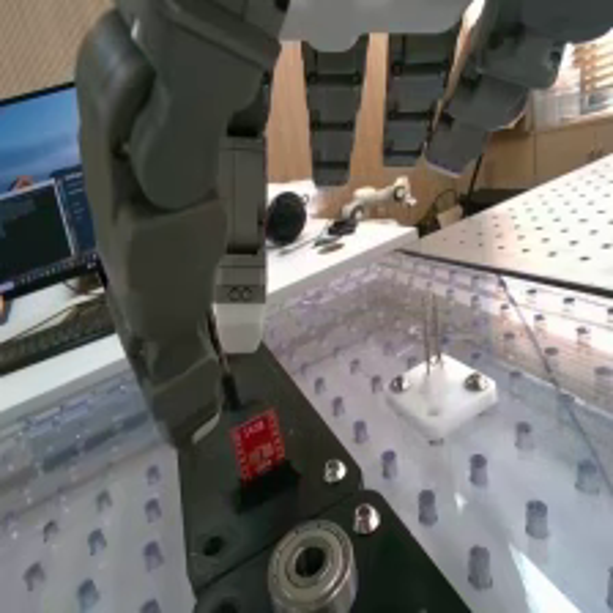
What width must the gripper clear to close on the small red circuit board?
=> 20 mm.
